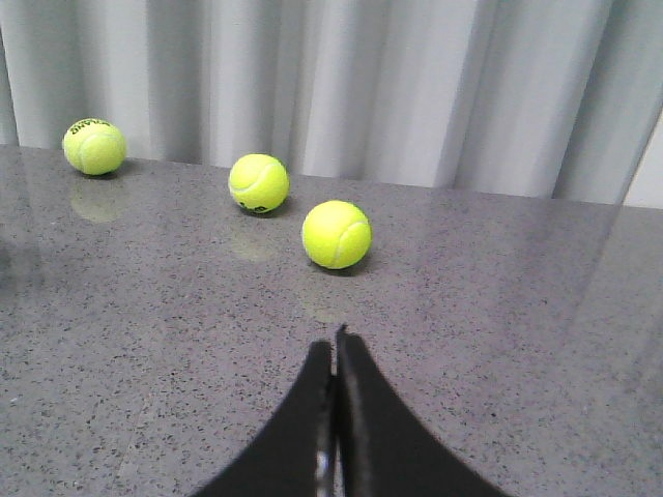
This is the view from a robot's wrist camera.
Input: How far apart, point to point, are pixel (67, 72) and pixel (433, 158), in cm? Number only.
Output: 49.4
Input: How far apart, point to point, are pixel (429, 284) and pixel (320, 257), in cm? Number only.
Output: 11.1
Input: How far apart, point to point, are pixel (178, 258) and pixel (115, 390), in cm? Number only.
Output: 16.9
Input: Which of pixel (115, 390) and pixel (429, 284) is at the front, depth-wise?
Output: pixel (115, 390)
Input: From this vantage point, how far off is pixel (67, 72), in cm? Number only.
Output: 66.0
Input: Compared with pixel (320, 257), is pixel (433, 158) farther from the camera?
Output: Yes
